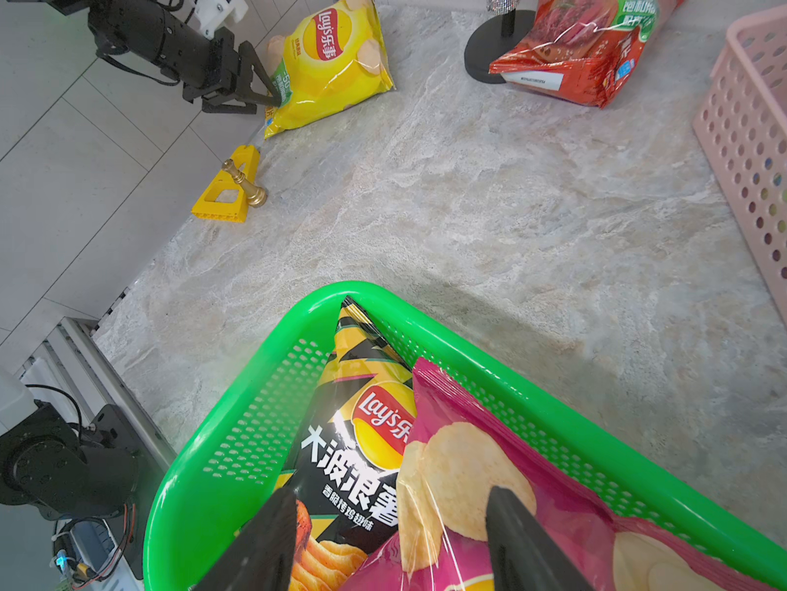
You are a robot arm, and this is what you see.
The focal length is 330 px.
I can touch the magenta bag seen at <626, 555> with my fingertips by moving 10.6 cm right, 6.9 cm down and 2.6 cm forward.
To touch the red bag seen at <577, 56>, the robot must shift its gripper 18.5 cm right, 15.5 cm up and 34.6 cm forward.
The forward offset of the green basket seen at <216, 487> from the gripper's fingertips along the approach axis is 12.7 cm.
To be in line with the green basket, the fingertips should slide 15.1 cm left.
